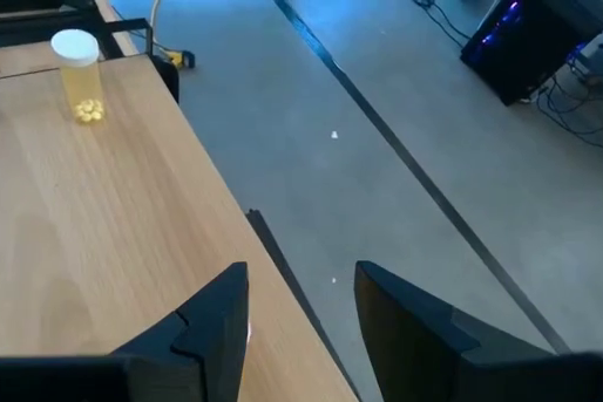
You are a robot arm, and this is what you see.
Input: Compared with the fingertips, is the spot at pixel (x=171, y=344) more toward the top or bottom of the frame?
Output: bottom
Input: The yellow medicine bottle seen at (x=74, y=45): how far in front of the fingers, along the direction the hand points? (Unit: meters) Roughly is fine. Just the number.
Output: 0.16
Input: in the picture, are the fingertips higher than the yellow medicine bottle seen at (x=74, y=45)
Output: no
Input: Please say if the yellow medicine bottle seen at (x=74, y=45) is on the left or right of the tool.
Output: left
